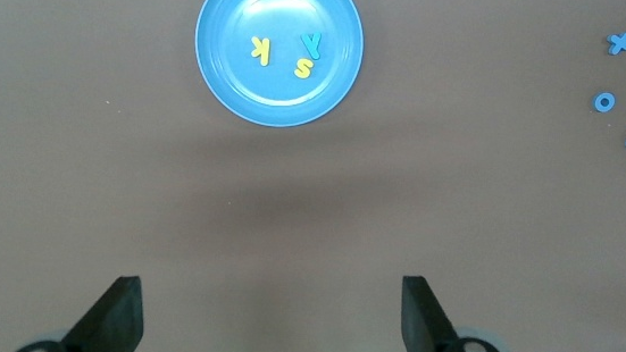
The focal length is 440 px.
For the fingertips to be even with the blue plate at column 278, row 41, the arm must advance 38.5 centimetres.
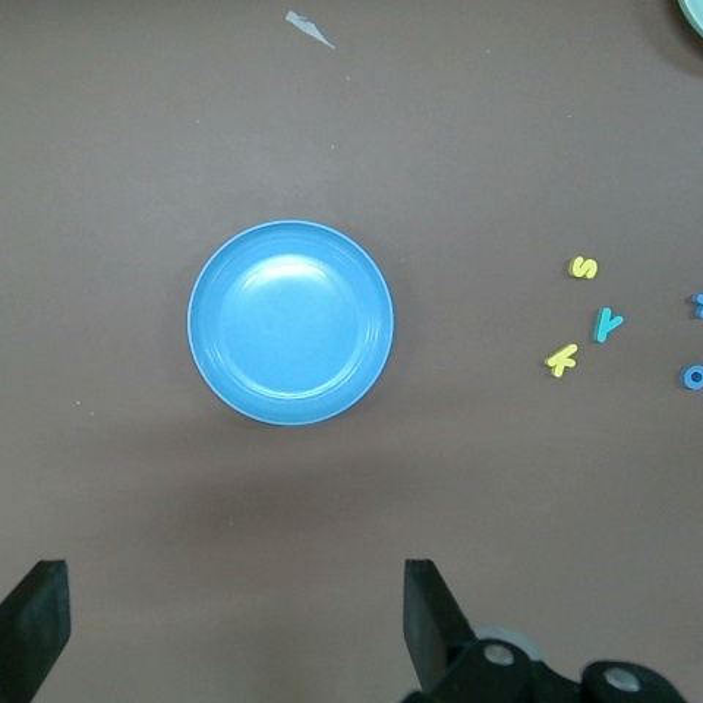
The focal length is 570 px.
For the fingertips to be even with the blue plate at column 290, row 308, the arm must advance 40.7 centimetres.
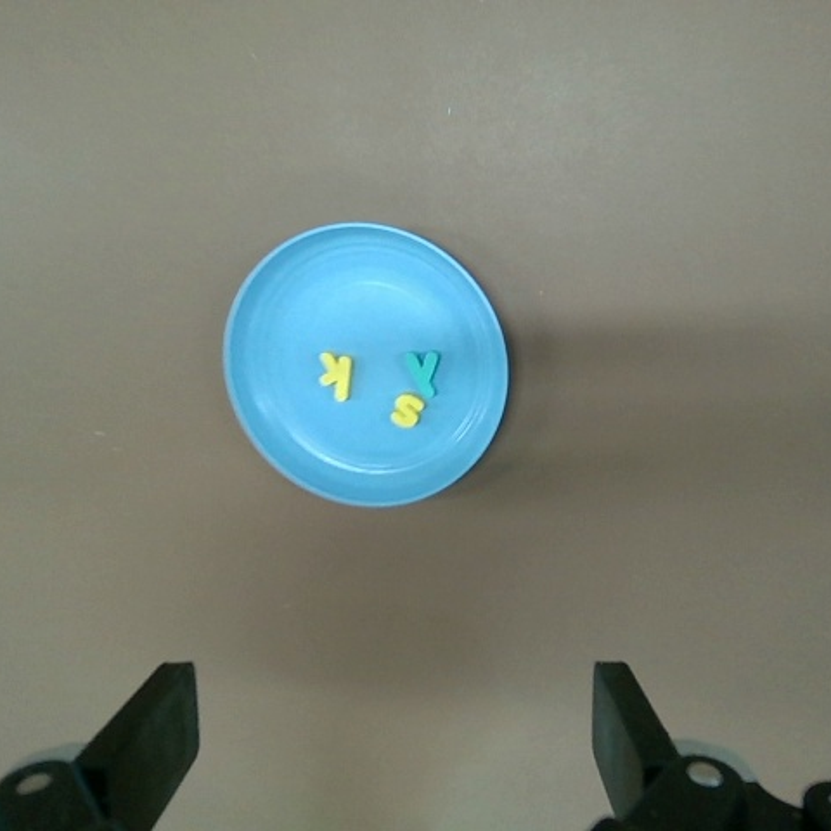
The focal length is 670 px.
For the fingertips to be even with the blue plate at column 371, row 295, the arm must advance 30.6 centimetres.
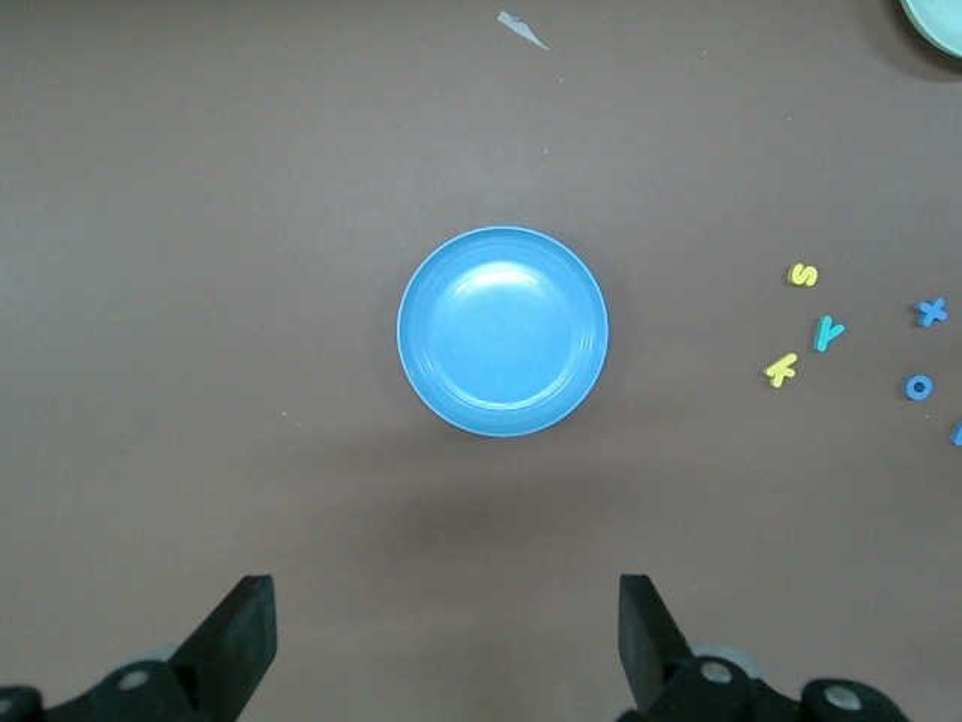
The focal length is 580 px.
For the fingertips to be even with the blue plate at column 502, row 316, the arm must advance 40.7 centimetres.
